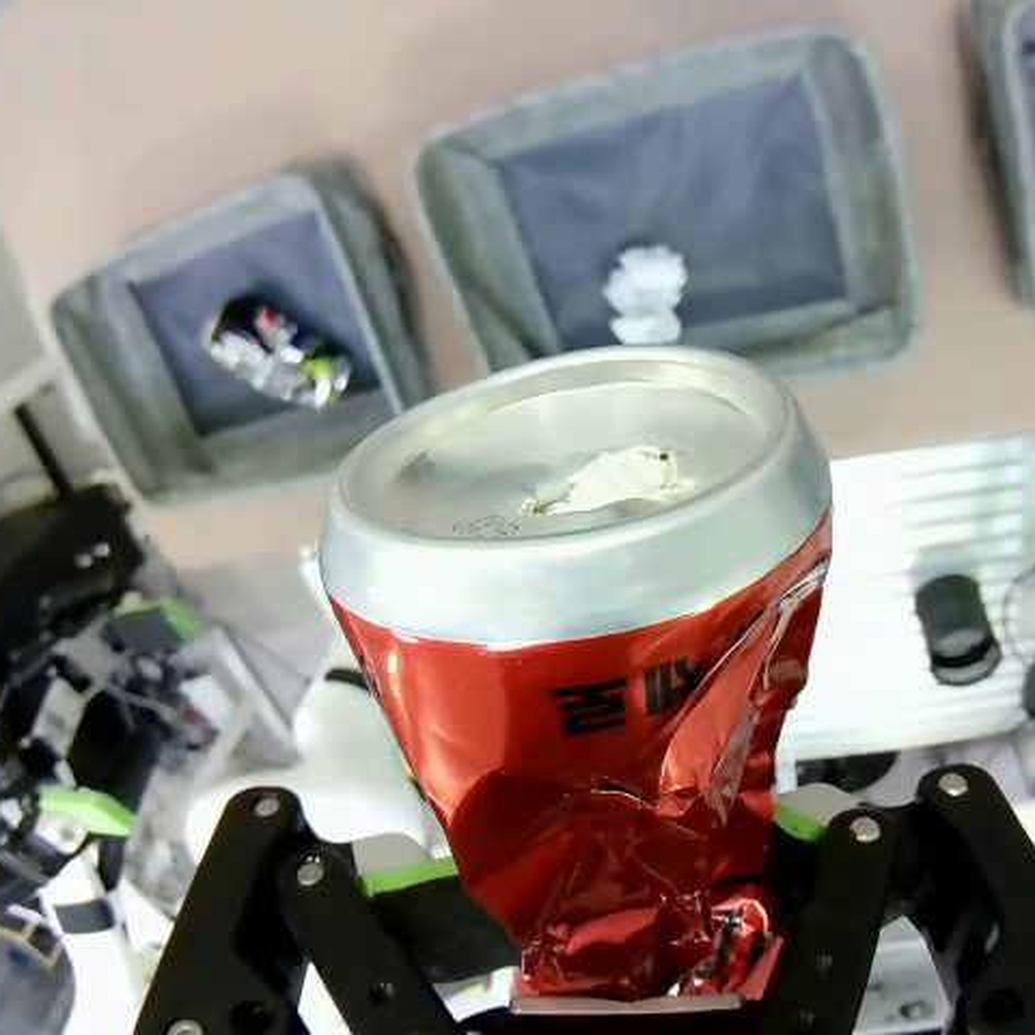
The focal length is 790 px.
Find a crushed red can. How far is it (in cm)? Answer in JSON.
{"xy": [578, 548], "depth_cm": 7.6}
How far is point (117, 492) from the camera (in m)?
1.792
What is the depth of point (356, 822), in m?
0.611
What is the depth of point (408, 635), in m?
0.082
